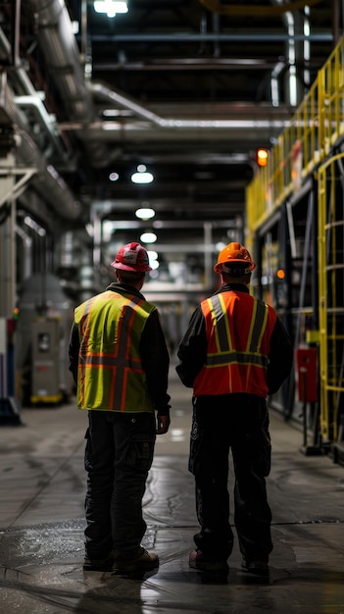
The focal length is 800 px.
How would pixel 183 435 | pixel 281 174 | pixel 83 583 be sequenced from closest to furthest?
1. pixel 83 583
2. pixel 183 435
3. pixel 281 174

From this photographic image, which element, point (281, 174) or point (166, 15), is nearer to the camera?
point (281, 174)

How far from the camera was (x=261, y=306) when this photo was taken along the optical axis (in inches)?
195

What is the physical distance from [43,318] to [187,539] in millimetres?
11811

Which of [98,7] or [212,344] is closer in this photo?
[212,344]

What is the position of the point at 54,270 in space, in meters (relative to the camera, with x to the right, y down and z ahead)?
(-3.38, -1.06, 23.05)

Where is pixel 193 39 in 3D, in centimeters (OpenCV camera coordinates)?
(48, -597, 1792)

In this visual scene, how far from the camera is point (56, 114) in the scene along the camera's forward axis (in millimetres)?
17250

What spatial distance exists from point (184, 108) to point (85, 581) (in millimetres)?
14761

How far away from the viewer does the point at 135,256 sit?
5043mm

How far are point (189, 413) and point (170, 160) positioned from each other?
29.7 ft

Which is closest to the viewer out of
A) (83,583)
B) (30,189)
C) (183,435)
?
(83,583)

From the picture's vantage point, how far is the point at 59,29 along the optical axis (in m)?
12.7

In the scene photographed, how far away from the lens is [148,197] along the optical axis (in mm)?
27594

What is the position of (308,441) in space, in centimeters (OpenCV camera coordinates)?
(179, 177, 1052)

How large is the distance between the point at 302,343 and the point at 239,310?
8.24 m

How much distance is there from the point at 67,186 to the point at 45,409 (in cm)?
822

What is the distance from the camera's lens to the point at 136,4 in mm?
19188

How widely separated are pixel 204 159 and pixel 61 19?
1015 centimetres

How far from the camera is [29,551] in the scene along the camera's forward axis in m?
5.32

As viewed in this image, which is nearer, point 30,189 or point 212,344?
point 212,344

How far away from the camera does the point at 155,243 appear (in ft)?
111

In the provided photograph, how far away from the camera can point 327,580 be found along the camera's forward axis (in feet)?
15.2
